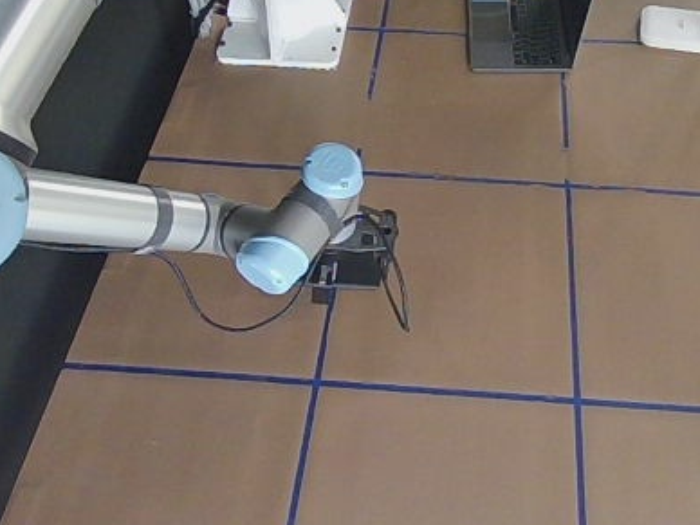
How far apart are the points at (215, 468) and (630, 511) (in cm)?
58.7
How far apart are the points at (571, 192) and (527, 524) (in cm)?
57.0
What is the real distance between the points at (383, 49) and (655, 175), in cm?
62.8
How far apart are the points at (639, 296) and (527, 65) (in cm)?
55.5
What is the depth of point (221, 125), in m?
1.321
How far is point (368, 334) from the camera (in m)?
1.068
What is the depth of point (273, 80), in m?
1.396
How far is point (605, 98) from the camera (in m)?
1.367
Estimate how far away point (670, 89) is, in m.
1.387
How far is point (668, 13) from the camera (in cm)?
147.5
